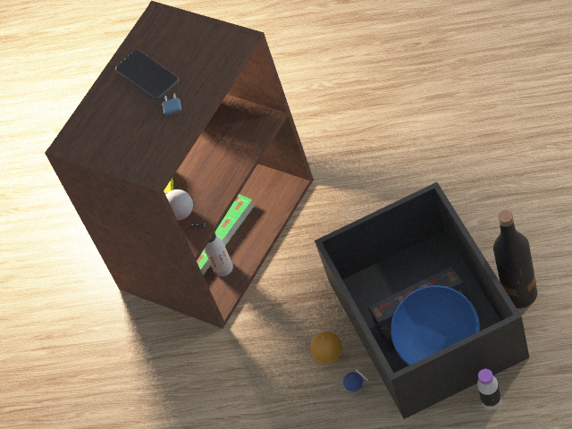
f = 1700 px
1. Tell me if the spot at column 356, row 325 is nearer to the camera than 7 meters. (yes/no)
yes
2. Tell me if the spot at column 421, row 209 is nearer to the camera than 6 meters. (yes/no)
yes
3. Tell me if the ball at column 352, row 382 is nearer to the camera than 8 meters. (yes/no)
yes
4. Tell me if the bottle at column 515, row 263 is nearer to the camera than 2 meters. (yes/no)
no
5. Tell me if the spot at column 438, row 189 is nearer to the camera than 3 meters. (yes/no)
no
6. Tell me if the spot at column 463, row 408 is nearer to the camera than 7 meters. (yes/no)
yes
7. how far away is the spot at column 62, row 95 from the camera in this shot
Reply in plain English.
I'd estimate 4.35 meters.
